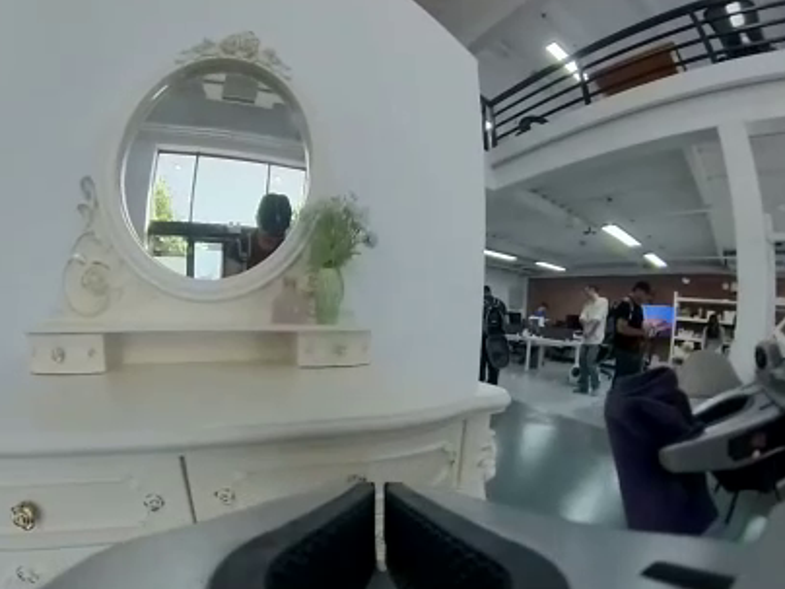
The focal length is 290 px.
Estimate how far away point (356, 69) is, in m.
0.71
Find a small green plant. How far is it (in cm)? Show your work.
Pixel: (339, 228)
Endpoints: (331, 197), (345, 265)
Span in the image = √((345 − 331)² + (265 − 197)²) = 69 px
Physical span ≈ 16.0 cm
Depth = focal length × physical span ÷ span in the image = 290 × 16.0 ÷ 69 = 67.2 cm
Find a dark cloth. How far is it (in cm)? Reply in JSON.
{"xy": [636, 401], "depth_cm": 17.2}
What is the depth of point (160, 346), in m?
0.54
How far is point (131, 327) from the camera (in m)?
0.46
